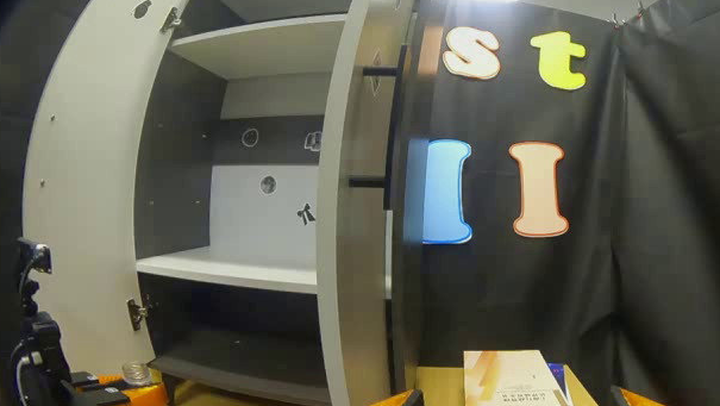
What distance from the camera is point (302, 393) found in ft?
1.794

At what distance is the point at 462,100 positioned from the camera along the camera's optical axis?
3.423 feet

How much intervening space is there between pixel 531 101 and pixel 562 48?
11.71 inches

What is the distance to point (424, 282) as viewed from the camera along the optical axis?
952 millimetres

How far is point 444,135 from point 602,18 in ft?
3.073

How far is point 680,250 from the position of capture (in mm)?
654

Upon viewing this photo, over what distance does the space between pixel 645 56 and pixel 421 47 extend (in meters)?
0.881

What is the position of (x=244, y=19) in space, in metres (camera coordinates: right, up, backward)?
(-0.369, 0.541, -0.891)

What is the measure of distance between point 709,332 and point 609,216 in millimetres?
526

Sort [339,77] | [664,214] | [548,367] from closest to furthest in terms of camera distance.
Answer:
[339,77] < [548,367] < [664,214]

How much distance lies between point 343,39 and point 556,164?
0.939 meters

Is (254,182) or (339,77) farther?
(254,182)

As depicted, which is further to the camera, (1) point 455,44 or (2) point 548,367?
(1) point 455,44

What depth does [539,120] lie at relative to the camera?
3.366 feet

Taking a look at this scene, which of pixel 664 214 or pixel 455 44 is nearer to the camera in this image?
pixel 664 214

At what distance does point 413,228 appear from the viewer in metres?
0.652

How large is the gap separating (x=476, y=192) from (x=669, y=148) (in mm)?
551

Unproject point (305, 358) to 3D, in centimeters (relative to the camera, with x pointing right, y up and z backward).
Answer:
(-12.8, -32.5, -67.8)

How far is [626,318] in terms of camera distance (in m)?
0.812

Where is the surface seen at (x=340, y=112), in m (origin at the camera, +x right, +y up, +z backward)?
(-0.017, 0.070, -0.261)

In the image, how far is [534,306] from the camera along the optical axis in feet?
3.136

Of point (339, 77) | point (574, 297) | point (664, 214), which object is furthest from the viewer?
point (574, 297)

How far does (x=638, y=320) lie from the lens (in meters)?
0.756
